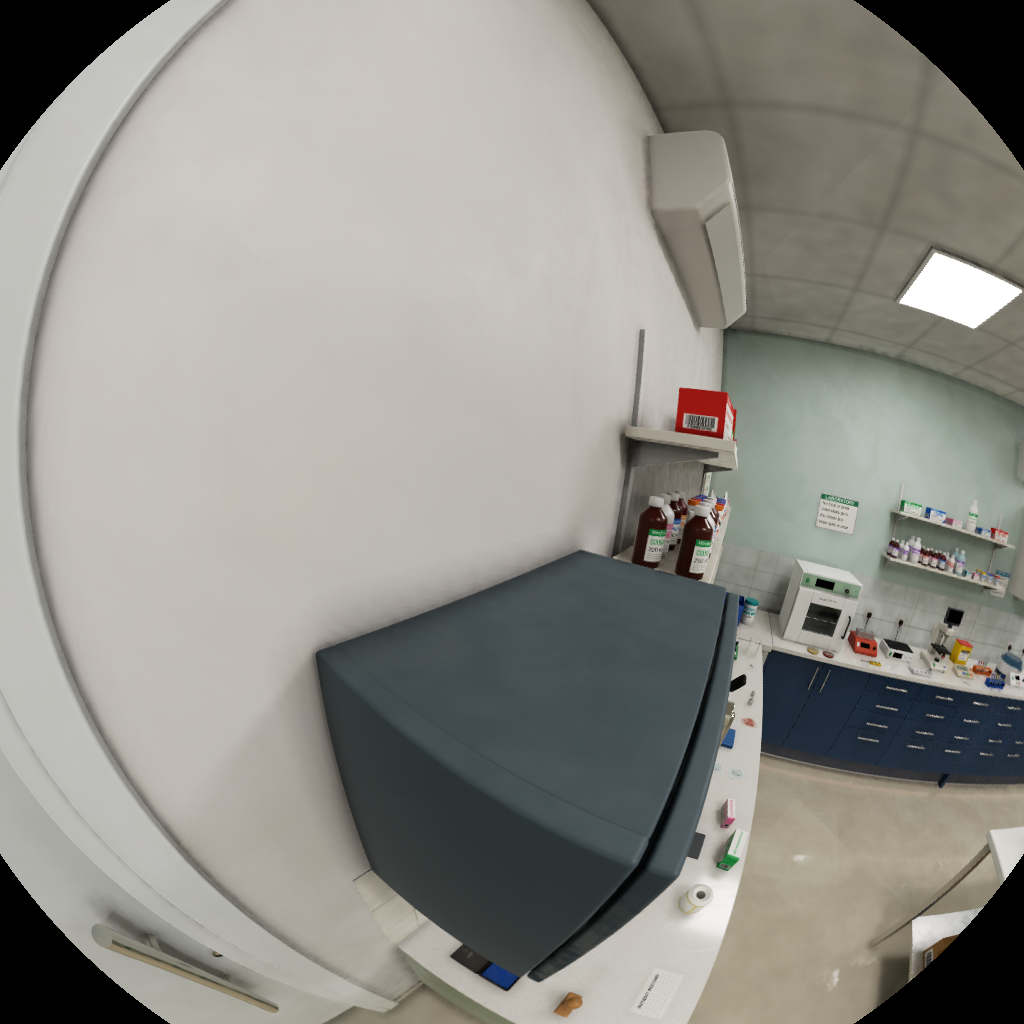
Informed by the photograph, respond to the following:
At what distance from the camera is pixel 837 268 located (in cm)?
101.0

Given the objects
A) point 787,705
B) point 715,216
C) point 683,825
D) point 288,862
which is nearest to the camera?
point 683,825

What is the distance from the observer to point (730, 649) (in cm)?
27.9

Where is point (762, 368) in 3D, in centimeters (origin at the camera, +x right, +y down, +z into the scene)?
(185.4, -106.2, 216.9)

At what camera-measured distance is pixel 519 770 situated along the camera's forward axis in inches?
5.82

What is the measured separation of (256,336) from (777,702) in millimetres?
2844

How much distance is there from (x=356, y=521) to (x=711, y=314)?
139.7 centimetres

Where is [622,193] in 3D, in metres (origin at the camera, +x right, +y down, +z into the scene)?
(0.200, -0.576, 0.475)

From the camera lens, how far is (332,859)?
236 millimetres

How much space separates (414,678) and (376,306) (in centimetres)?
24.0

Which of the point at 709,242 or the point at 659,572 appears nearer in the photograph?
the point at 659,572

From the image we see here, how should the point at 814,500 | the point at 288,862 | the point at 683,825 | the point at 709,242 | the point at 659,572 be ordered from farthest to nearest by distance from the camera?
the point at 814,500
the point at 709,242
the point at 659,572
the point at 288,862
the point at 683,825

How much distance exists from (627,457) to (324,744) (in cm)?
64.0

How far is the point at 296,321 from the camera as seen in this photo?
16.6cm

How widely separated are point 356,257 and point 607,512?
21.60 inches

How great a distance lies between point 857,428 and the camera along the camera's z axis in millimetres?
1788

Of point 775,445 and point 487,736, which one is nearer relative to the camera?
point 487,736

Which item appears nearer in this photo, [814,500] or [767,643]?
[767,643]

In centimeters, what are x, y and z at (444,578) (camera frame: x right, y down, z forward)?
(-5.9, 5.8, 31.9)

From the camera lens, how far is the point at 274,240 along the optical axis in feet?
0.45

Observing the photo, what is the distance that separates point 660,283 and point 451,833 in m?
0.99

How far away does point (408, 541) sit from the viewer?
27.7 cm

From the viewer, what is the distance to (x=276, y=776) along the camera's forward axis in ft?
0.63
